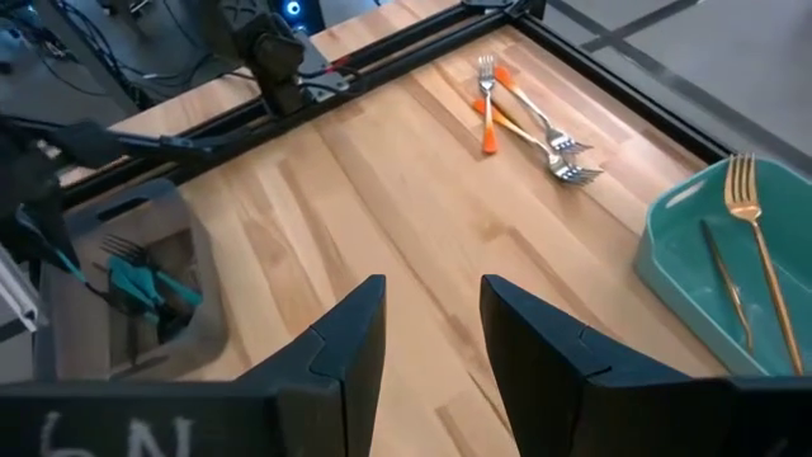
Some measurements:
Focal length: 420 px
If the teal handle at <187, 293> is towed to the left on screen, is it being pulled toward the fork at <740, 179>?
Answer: No
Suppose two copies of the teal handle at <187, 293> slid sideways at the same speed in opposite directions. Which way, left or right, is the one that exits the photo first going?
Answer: Left
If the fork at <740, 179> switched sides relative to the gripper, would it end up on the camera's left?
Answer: Yes
